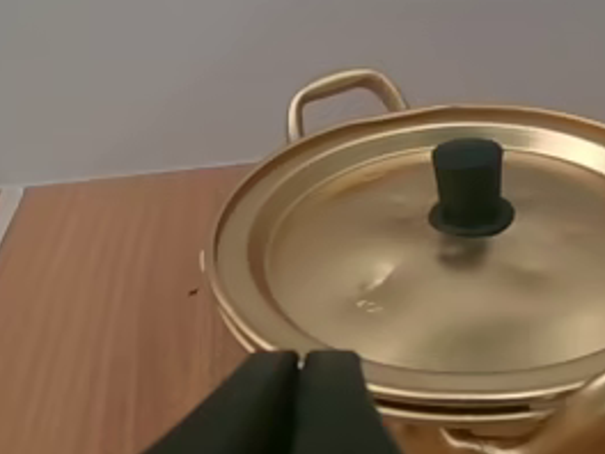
Depth-wise, the small knob at pixel <470, 189> or pixel <113, 377>: which comes first?
=> From the camera's viewpoint, the closer of the small knob at pixel <470, 189> and pixel <113, 377> is the small knob at pixel <470, 189>.
Given pixel <592, 241> and pixel <296, 19>, return the one closer to the camera.
=> Of the two, pixel <592, 241> and pixel <296, 19>, the one nearest the camera is pixel <592, 241>.
Which is nearest the camera out of pixel <564, 395> and pixel <156, 24>?
=> Between pixel <156, 24> and pixel <564, 395>, the nearer to the camera turns out to be pixel <564, 395>.
Which has the larger depth value, pixel <551, 356> or pixel <390, 214>?
=> Between pixel <551, 356> and pixel <390, 214>, the greater distance from the camera belongs to pixel <390, 214>.
Distance of pixel <296, 19> relative to pixel <551, 356>?
=> A straight line from pixel <551, 356> to pixel <296, 19> would be 27.0 centimetres long.
Estimate how far pixel <156, 24> lies from pixel <592, 241> in the physical scene.
=> Straight-line distance, pixel <592, 241> to pixel <156, 24>: 26.8 centimetres.
